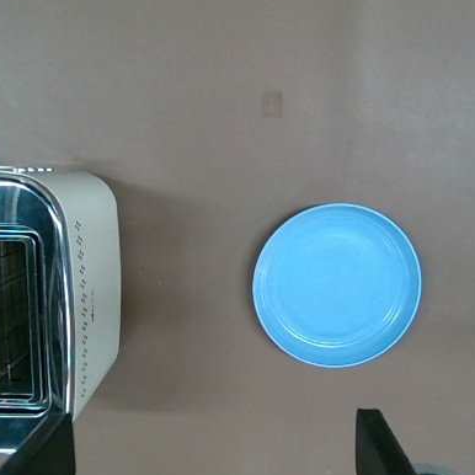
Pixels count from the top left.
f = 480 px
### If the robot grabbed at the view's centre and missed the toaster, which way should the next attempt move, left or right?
left

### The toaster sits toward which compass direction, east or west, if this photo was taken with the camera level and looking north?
west

